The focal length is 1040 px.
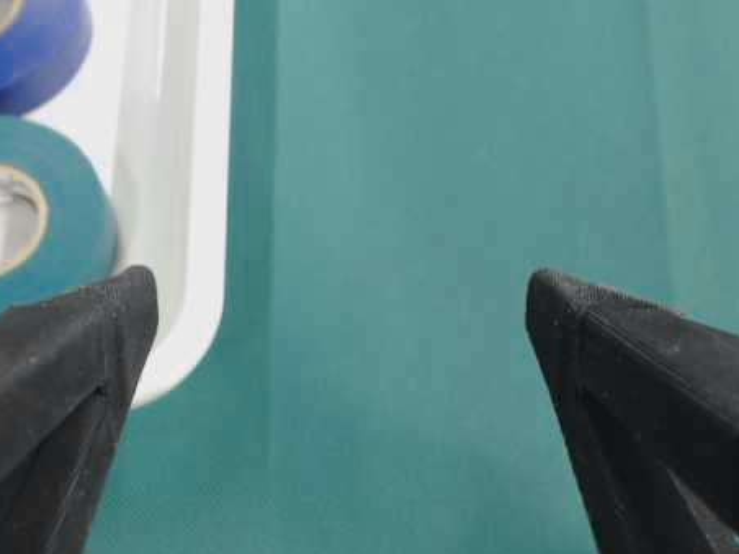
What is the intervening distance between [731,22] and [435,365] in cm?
16.2

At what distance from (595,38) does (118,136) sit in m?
0.163

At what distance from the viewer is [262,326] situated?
30.8 cm

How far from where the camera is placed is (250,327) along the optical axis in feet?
1.007

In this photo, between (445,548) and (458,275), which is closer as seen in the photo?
(445,548)

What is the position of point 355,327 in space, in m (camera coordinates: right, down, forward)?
(-0.004, 0.015, 0.309)

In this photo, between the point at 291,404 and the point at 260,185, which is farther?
the point at 260,185

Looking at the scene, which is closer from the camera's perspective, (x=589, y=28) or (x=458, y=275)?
(x=458, y=275)

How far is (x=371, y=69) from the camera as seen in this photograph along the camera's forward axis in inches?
13.60

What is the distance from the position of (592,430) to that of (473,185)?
195 millimetres

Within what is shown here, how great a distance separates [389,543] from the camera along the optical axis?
28.5 centimetres

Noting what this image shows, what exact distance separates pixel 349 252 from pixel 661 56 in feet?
0.419

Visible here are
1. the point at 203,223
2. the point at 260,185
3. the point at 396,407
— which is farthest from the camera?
the point at 260,185

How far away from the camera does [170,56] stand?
1.107ft

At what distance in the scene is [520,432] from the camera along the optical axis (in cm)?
30.0

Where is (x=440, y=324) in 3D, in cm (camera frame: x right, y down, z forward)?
(2.1, 1.4, 31.1)

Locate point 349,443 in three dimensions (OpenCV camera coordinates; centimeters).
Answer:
(-0.6, 4.7, 29.5)

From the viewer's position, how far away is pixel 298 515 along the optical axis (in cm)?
28.7

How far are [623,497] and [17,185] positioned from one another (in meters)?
0.227

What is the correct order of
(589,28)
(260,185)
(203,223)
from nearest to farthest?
(203,223), (260,185), (589,28)

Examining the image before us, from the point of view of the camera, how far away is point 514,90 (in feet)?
1.131

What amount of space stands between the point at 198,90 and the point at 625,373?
0.635 ft

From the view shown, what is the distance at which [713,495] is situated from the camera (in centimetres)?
10.4
